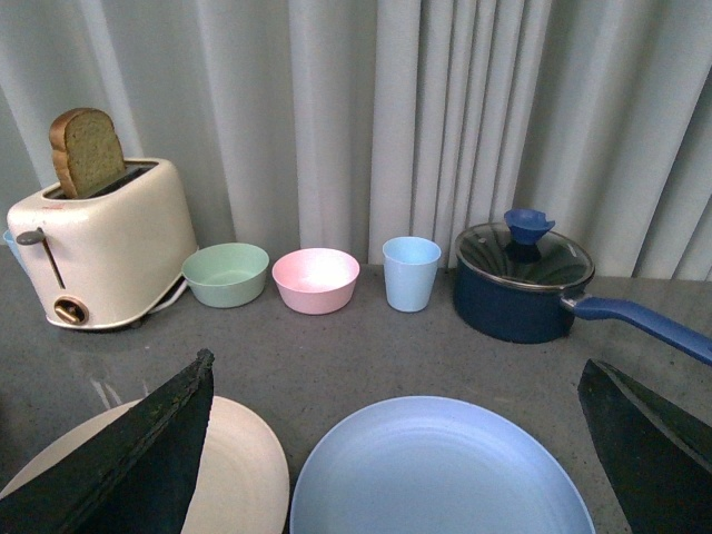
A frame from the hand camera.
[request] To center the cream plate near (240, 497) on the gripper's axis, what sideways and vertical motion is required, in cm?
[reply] Move 10.2 cm left and 26.7 cm down.
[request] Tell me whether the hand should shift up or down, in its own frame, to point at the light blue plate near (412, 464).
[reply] Shift down.
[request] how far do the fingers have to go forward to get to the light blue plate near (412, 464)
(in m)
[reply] The light blue plate near (412, 464): 0.174 m.
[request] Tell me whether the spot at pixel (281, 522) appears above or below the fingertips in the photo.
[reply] The spot at pixel (281, 522) appears below the fingertips in the photo.
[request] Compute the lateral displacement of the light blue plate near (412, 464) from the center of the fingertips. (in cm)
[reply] Around 4.0 cm right.
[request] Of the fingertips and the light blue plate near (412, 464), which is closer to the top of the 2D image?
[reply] The fingertips are nearer the top of the 2D image than the light blue plate near (412, 464).
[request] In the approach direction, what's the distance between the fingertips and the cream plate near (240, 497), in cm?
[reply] 14.1 cm forward.
